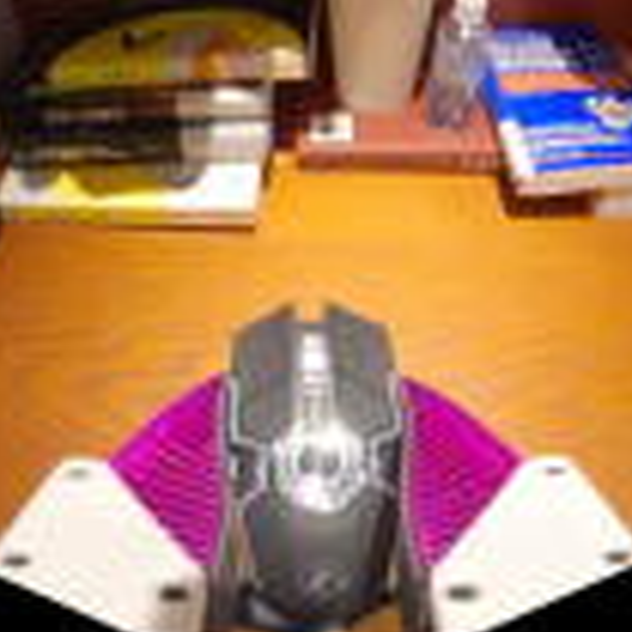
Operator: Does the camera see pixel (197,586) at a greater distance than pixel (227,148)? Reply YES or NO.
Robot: NO
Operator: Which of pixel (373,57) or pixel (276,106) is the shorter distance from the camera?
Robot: pixel (373,57)
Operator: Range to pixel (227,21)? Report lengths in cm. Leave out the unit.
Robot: 37.4
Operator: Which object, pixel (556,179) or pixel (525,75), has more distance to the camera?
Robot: pixel (525,75)
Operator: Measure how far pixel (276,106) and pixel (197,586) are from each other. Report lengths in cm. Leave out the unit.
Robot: 41.5
